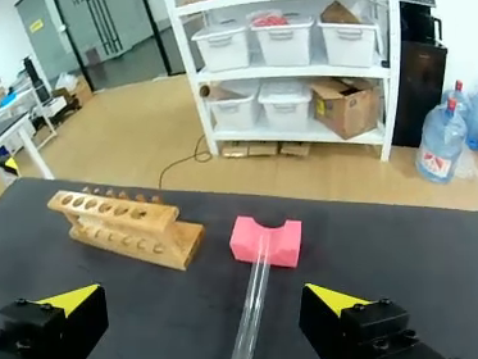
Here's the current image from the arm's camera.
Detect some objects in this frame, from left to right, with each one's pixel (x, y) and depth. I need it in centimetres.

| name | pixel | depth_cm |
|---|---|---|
| wooden test tube rack | [105, 226] | 41.8 |
| white plastic bin | [223, 46] | 127.5 |
| white plastic bin | [230, 114] | 161.3 |
| white metal shelf | [256, 71] | 132.2 |
| pink block | [285, 248] | 29.2 |
| white plastic bin | [286, 104] | 141.1 |
| white plastic bin | [287, 45] | 115.8 |
| white metal shelf | [315, 131] | 148.6 |
| white plastic bin | [347, 45] | 103.5 |
| cardboard box | [351, 108] | 125.1 |

